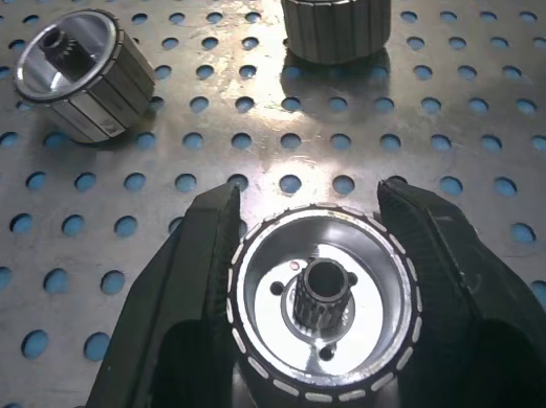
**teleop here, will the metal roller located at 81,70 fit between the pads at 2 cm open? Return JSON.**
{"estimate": false}

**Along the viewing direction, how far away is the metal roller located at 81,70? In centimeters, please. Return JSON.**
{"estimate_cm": 12.4}

